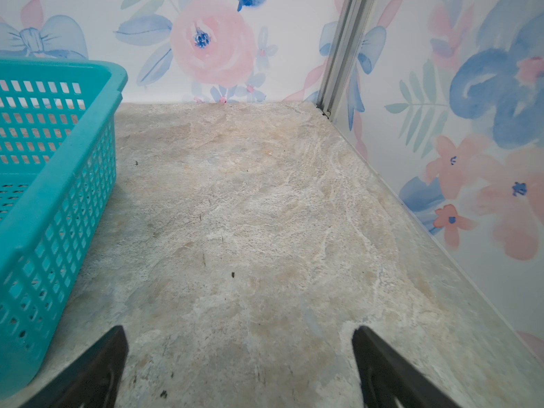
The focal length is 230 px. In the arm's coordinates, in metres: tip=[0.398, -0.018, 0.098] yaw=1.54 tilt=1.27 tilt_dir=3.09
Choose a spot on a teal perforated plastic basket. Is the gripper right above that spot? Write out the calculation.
Teal perforated plastic basket: pixel (22, 147)
Going straight down, the gripper lands at: (242, 387)
Error right in the image: about -0.249 m
Error up in the image: about 0.190 m
Image right, in the arm's axes = (cos(yaw), sin(yaw)) = (cos(1.54), sin(1.54)) = (0.031, 1.000)
Image up, in the arm's axes = (-sin(yaw), cos(yaw)) = (-1.000, 0.031)
Move = error right * image right + error up * image up = -0.249 * (0.031, 1.000) + 0.190 * (-1.000, 0.031) = (-0.198, -0.243) m
New position = tip + move = (0.398, -0.018) + (-0.198, -0.243) = (0.200, -0.261) m
Distance to move = sqrt((-0.198)^2 + (-0.243)^2) = 0.313 m
Lined up (within 0.02 m)? 0.313 >= 0.02, so no
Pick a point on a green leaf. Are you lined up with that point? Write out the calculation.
Green leaf: pixel (413, 75)
Going straight down, the gripper lands at: (242, 387)
Error right in the image: about 0.216 m
Error up in the image: about 0.307 m
Image right, in the arm's axes = (cos(yaw), sin(yaw)) = (cos(1.54), sin(1.54)) = (0.031, 1.000)
Image up, in the arm's axes = (-sin(yaw), cos(yaw)) = (-1.000, 0.031)
Move = error right * image right + error up * image up = 0.216 * (0.031, 1.000) + 0.307 * (-1.000, 0.031) = (-0.300, 0.226) m
New position = tip + move = (0.398, -0.018) + (-0.300, 0.226) = (0.098, 0.208) m
Distance to move = sqrt((-0.300)^2 + 0.226^2) = 0.376 m
Lined up (within 0.02 m)? 0.376 >= 0.02, so no
